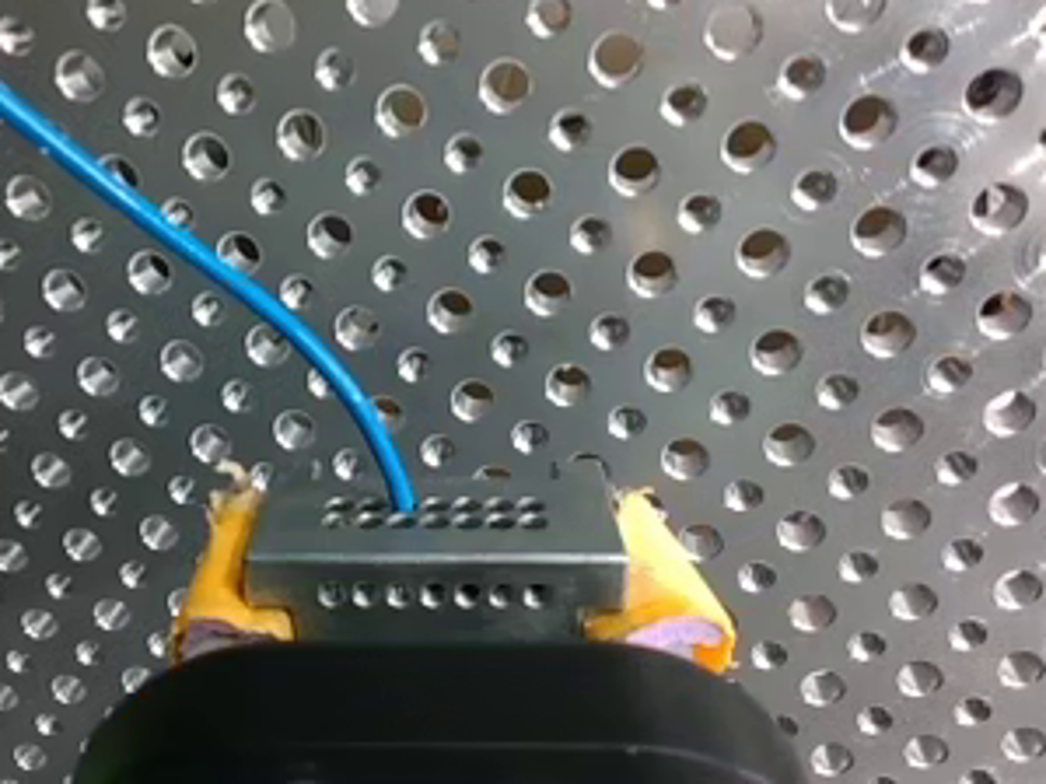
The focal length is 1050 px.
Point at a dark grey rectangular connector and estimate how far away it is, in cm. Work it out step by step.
Position in the image: (488, 565)
Edge pixels: (250, 554), (624, 554)
Size in pixels = 624 - 250 = 374 px
True size: about 4.3 cm
Distance from the camera = focal length * true size / size in pixels = 1050 * 4.3 / 374 = 12.1 cm
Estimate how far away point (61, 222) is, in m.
0.217
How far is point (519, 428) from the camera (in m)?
0.221
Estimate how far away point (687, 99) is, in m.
0.193
